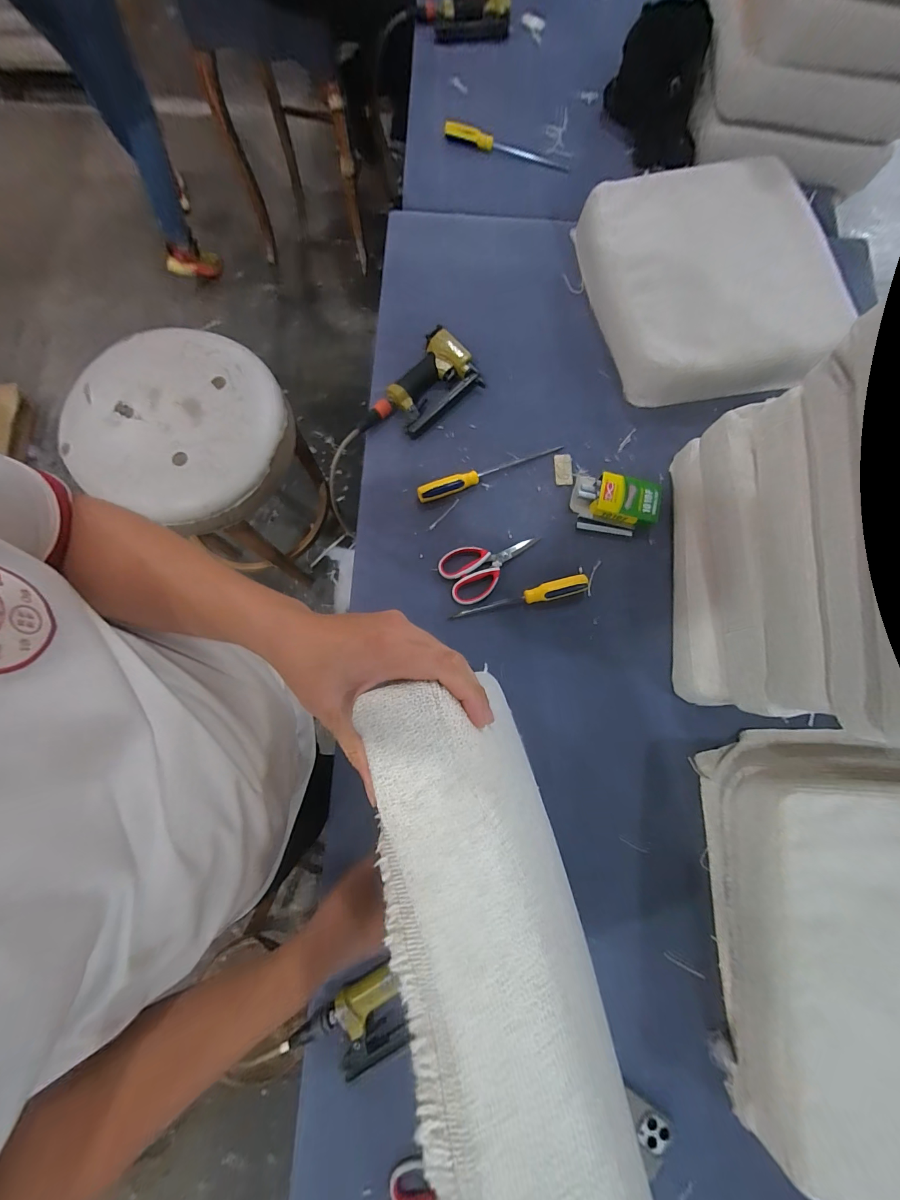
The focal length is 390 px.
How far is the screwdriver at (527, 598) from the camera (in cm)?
67.1
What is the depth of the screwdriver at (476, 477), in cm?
71.6
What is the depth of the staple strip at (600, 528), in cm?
71.0
